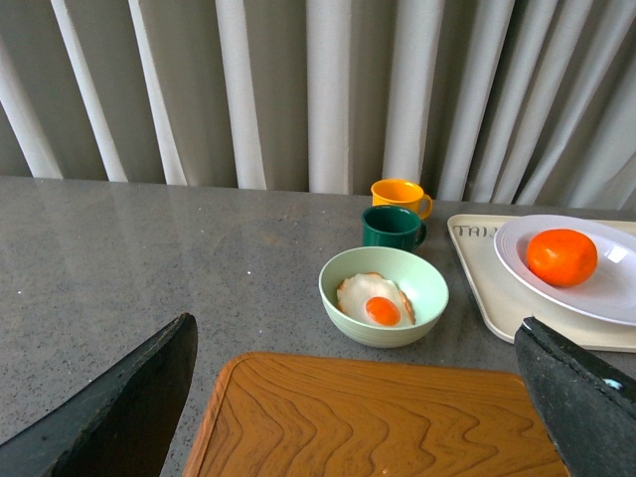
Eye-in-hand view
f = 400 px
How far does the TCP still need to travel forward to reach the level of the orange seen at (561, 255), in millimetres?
307 mm
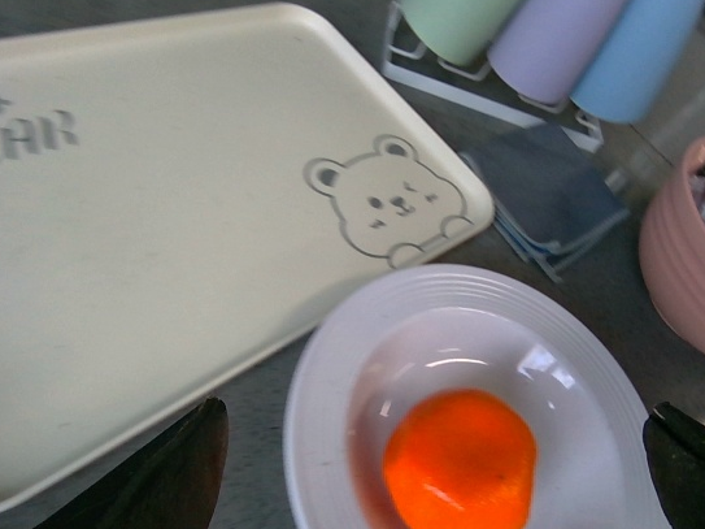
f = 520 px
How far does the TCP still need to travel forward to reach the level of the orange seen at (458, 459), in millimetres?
89 mm
